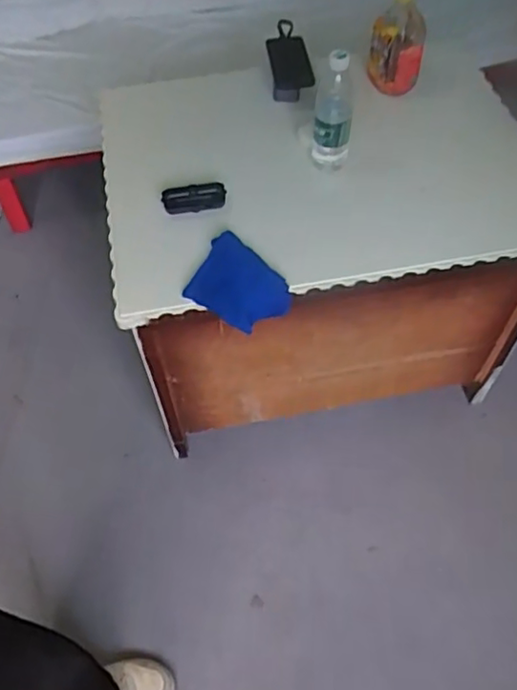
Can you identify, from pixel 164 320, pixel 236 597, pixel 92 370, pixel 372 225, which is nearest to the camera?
pixel 164 320

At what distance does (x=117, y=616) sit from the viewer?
1.387 meters

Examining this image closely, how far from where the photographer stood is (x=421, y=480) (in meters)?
1.410

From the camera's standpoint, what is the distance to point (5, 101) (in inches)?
64.18

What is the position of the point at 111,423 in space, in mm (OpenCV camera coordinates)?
(-353, 186, 1506)

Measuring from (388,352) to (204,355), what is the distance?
372mm

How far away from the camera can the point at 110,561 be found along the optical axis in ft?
4.715

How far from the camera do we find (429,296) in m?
1.074

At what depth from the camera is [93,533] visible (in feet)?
4.810

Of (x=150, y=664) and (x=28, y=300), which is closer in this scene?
(x=150, y=664)

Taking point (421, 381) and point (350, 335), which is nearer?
point (350, 335)

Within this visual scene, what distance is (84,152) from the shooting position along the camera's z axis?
4.905 feet

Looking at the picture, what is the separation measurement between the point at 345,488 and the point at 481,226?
0.645 meters

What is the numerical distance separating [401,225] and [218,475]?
70.1 cm

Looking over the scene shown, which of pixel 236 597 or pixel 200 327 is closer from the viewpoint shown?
pixel 200 327

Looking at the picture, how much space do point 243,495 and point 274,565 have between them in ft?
0.512

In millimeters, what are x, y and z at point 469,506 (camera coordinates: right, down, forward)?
(451, 341, 1392)

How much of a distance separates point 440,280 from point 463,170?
0.697ft

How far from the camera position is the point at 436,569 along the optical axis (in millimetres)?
1337

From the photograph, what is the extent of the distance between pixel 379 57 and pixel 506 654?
1.135 meters

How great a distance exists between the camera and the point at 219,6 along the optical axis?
5.398 feet

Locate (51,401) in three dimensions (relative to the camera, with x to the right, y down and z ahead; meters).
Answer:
(-0.513, 0.139, 1.543)

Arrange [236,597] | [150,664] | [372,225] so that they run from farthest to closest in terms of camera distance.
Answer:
[236,597] > [150,664] > [372,225]
